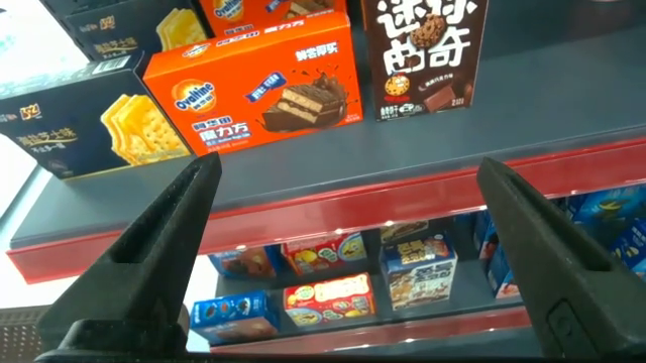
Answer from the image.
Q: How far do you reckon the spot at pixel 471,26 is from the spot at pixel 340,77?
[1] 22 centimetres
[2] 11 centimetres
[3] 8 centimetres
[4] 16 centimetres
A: [2] 11 centimetres
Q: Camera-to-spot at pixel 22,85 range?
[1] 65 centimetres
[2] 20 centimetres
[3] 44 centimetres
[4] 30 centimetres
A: [4] 30 centimetres
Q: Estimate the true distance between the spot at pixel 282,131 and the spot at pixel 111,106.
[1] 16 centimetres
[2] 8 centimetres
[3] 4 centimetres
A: [1] 16 centimetres
